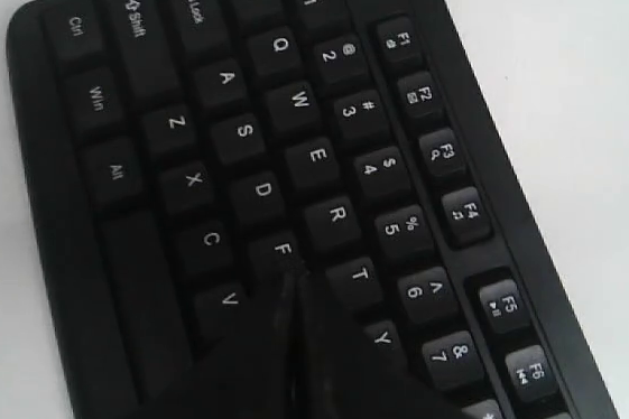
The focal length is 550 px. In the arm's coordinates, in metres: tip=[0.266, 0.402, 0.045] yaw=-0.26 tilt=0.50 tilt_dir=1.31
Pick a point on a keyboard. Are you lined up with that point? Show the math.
Keyboard: pixel (238, 109)
Where the gripper would land: (290, 325)
Gap right in the image ~ -0.017 m
Gap up in the image ~ 0.065 m
Image right, in the arm's axes = (cos(yaw), sin(yaw)) = (cos(-0.26), sin(-0.26)) = (0.966, -0.257)
Image up, in the arm's axes = (-sin(yaw), cos(yaw)) = (0.257, 0.966)
Move = gap right * image right + gap up * image up = -0.017 * (0.966, -0.257) + 0.065 * (0.257, 0.966) = (0.000, 0.067) m
New position = tip + move = (0.266, 0.402) + (0.000, 0.067) = (0.266, 0.469) m
Length of the move = sqrt(0.000**2 + 0.067**2) = 0.067 m
Lined up (within 0.02 m)? 0.067 >= 0.02, so no
